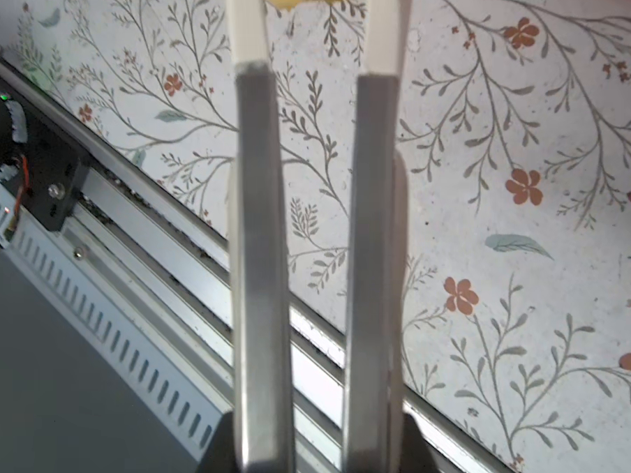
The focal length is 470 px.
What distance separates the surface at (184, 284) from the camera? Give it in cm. It's about 34.0 cm away.
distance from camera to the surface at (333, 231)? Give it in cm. 28.5 cm or so.
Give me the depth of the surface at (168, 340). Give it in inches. Around 13.7 in.
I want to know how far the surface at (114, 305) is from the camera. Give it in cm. That's 36.9 cm.
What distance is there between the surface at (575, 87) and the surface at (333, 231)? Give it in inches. About 5.8 in apart.
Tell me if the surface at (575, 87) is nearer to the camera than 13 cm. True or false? False
